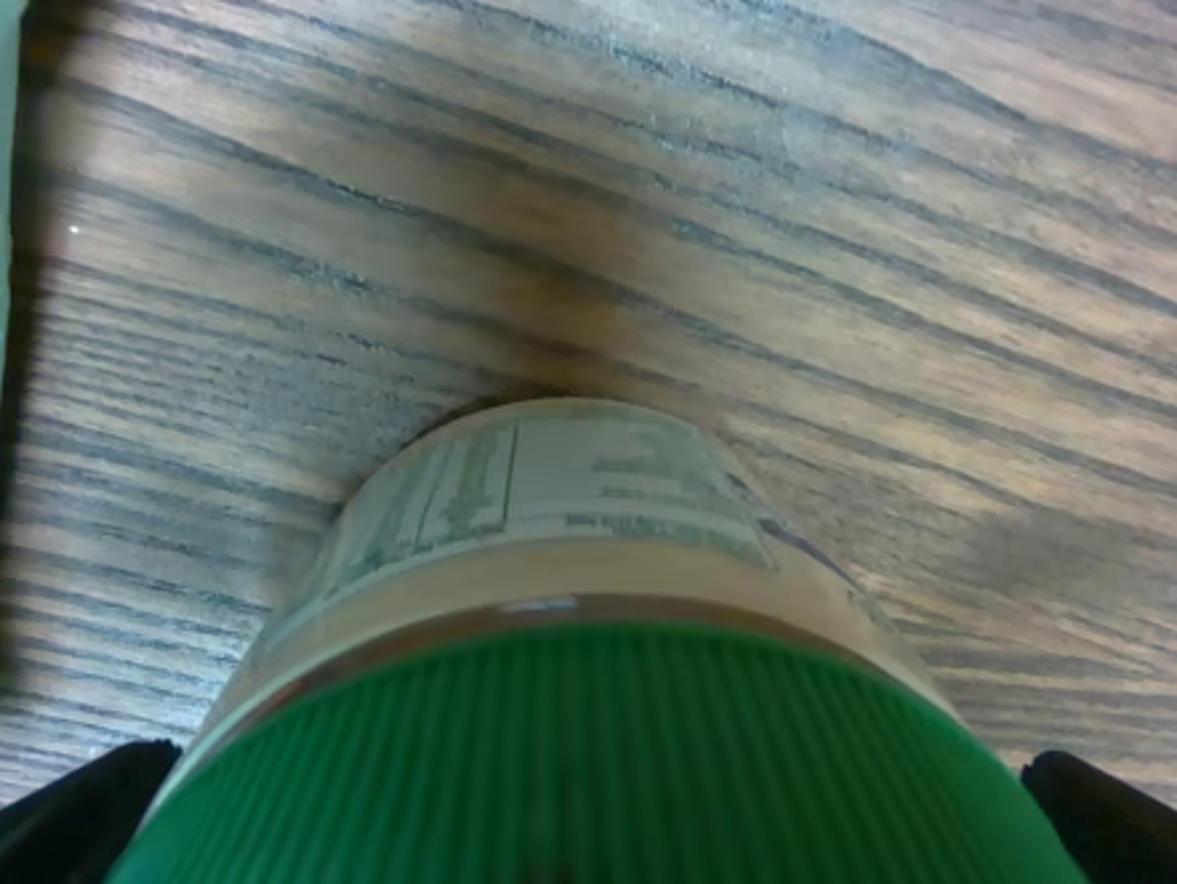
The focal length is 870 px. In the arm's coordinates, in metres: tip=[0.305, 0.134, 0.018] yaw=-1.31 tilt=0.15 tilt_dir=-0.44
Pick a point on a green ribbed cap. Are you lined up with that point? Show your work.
Green ribbed cap: pixel (597, 786)
Spot straight below the gripper: (587, 670)
Offset right in the picture ≈ -0.004 m
Offset up in the picture ≈ 0.029 m (measured parallel to the ground, though from here the point appears below the landing spot)
Picture right, in the arm's axes = (cos(yaw), sin(yaw)) = (cos(-1.31), sin(-1.31)) = (0.258, -0.966)
Picture up, in the arm's axes = (-sin(yaw), cos(yaw)) = (0.966, 0.258)
Move = offset right * picture right + offset up * picture up = -0.004 * (0.258, -0.966) + 0.029 * (0.966, 0.258) = (0.027, 0.011) m
Target = tip + move = (0.305, 0.134) + (0.027, 0.011) = (0.332, 0.145) m
Distance to move = sqrt(0.027^2 + 0.011^2) = 0.029 m
Lined up (within 0.02 m)? 0.029 >= 0.02, so no
